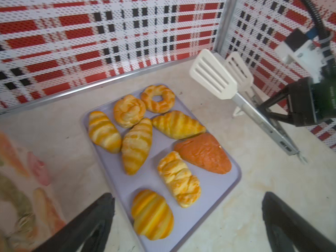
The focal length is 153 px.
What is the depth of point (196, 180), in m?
0.33
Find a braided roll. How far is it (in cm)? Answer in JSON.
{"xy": [179, 178], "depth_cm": 31.9}
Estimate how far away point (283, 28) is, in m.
0.53
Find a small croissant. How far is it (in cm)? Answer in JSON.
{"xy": [152, 214], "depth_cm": 27.4}
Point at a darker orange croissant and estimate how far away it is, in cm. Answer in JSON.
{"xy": [202, 153], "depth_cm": 36.2}
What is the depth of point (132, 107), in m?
0.41
